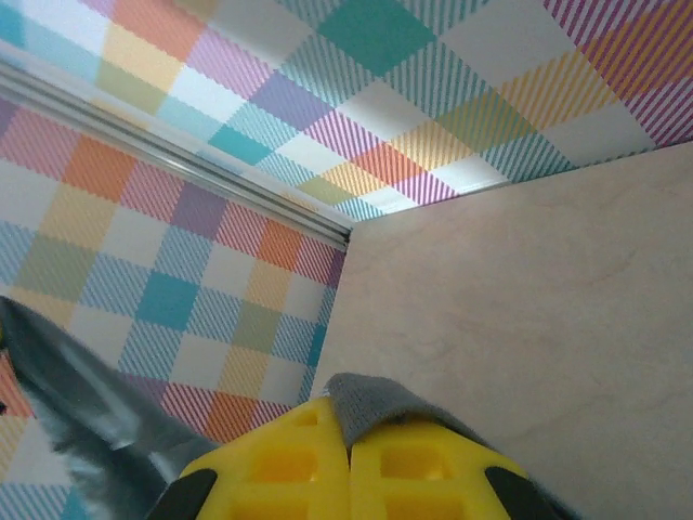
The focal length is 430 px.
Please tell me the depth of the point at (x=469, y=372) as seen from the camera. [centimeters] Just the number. 54.6
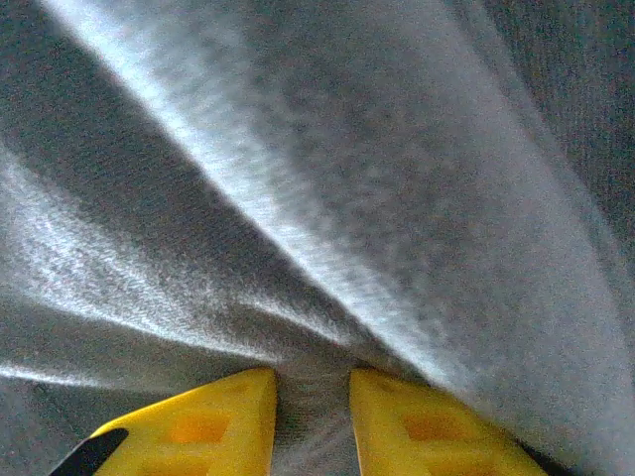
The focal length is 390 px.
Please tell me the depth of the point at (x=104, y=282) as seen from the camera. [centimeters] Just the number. 7.2
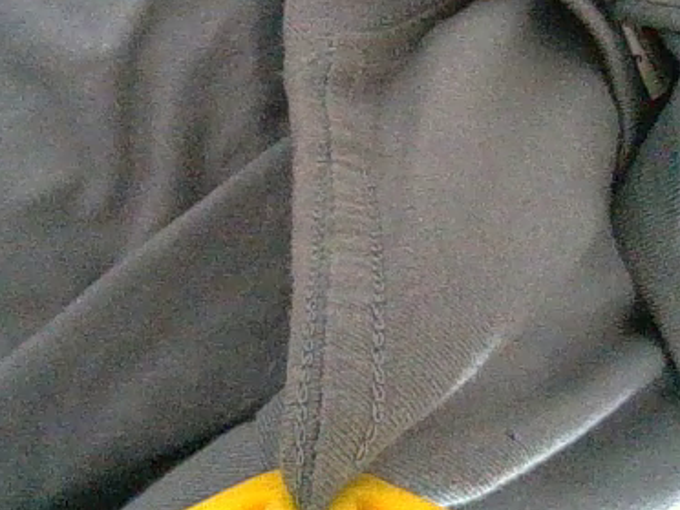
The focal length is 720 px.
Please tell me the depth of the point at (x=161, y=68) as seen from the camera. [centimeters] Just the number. 16.9
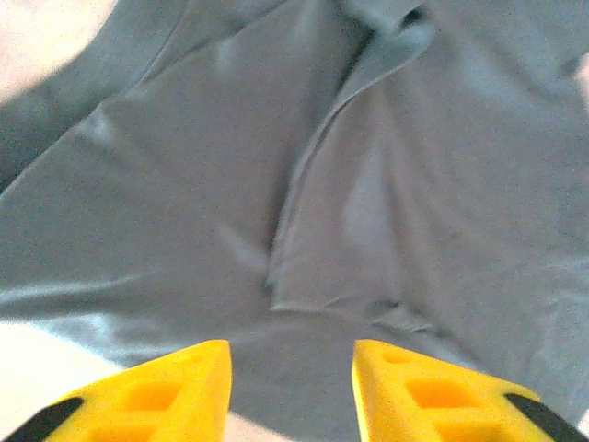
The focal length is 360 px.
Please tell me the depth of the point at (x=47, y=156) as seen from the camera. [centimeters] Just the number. 15.8
